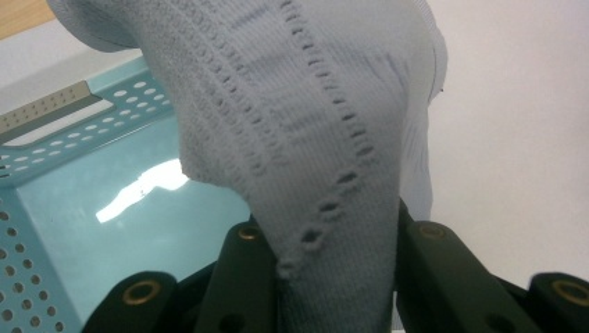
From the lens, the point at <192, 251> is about 11.1 inches away.
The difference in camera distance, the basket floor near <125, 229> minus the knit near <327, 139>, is 8.2 inches.
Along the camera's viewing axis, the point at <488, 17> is 11.8 inches out.
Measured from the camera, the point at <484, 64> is 11.8 inches away.
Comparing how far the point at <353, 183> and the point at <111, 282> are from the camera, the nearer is the point at <353, 183>.
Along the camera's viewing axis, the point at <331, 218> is 2.7 inches out.
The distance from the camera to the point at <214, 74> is 2.9 inches.
